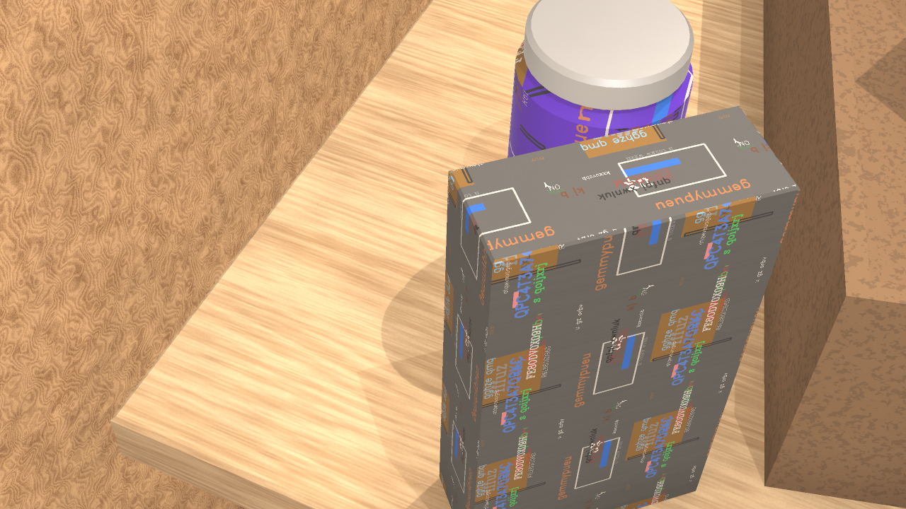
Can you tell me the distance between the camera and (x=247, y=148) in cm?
86.1

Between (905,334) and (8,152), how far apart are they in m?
0.438

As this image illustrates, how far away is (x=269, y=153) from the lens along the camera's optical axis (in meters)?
0.898

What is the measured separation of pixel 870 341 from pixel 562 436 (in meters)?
0.108

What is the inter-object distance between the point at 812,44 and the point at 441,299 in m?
0.193

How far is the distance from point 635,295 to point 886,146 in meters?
0.302

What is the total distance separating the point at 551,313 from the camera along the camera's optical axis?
1.151 ft

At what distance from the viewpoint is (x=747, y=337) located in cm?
39.9

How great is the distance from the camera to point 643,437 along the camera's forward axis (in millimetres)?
427

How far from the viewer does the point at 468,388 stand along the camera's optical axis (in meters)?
0.389

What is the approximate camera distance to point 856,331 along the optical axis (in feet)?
1.311

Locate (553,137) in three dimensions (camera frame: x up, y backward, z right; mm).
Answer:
(46, -469, 39)

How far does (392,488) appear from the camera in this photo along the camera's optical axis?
1.553 feet

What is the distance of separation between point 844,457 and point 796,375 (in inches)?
1.50

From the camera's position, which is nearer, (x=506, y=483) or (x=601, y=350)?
(x=601, y=350)

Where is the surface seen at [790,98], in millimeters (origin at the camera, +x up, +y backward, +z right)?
(71, -548, 153)

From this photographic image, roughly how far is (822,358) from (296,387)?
21.3cm

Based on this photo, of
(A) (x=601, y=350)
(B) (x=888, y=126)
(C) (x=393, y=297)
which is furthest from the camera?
(B) (x=888, y=126)

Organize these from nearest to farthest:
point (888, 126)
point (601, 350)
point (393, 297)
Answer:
point (601, 350) < point (393, 297) < point (888, 126)

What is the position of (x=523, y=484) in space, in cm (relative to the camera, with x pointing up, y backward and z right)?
(-8.1, -42.3, 2.5)

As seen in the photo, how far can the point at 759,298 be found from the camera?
1.258 feet
